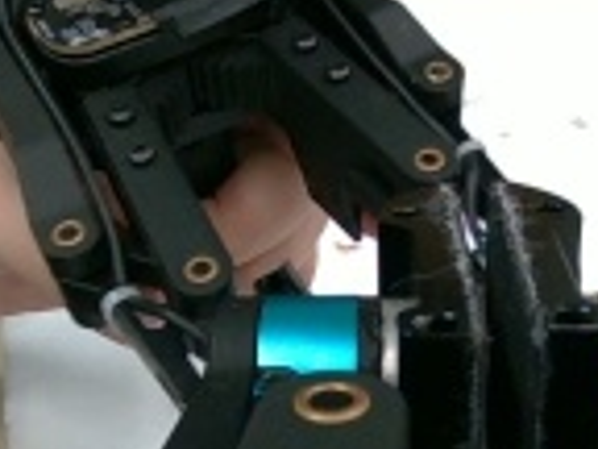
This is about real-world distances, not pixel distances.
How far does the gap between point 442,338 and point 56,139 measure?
0.337 feet

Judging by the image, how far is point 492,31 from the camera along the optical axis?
0.52 m

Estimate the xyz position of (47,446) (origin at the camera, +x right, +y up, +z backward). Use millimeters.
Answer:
(-88, -79, -325)

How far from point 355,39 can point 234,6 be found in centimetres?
2.3

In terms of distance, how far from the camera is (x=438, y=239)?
0.333ft

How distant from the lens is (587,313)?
0.08 meters

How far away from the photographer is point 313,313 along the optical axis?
9.6 cm

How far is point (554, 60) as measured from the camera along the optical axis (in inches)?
19.06

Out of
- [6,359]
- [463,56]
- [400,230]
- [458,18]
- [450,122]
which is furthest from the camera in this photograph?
[458,18]

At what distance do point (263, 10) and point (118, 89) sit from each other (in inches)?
1.23

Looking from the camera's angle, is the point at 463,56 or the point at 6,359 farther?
the point at 463,56

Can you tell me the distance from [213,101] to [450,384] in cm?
11.4

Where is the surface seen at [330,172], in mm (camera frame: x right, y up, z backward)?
(7, 10, -180)

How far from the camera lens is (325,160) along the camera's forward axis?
18.0 centimetres

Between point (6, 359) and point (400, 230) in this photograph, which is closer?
point (400, 230)

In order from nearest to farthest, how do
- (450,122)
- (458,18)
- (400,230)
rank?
(400,230)
(450,122)
(458,18)

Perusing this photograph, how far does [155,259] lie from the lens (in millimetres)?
157

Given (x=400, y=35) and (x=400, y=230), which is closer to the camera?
(x=400, y=230)

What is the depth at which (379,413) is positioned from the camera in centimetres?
7.2

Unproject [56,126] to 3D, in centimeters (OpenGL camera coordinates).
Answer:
(-4.2, 1.7, -16.7)

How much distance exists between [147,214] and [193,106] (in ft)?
0.11

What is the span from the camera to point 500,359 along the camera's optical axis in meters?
0.09
